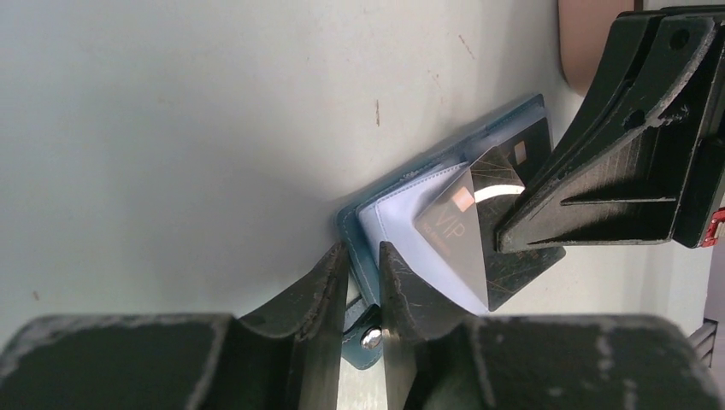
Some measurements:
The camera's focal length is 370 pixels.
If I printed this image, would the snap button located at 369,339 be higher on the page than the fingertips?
No

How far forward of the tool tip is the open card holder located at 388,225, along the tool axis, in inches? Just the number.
0.4

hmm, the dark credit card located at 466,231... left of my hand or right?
right

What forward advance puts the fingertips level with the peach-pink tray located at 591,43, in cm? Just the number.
12.7

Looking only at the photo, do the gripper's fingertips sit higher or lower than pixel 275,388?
Higher

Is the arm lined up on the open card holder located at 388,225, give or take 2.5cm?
Yes

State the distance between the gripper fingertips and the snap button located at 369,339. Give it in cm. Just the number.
4.1

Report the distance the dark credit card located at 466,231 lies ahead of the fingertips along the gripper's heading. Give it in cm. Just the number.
2.2

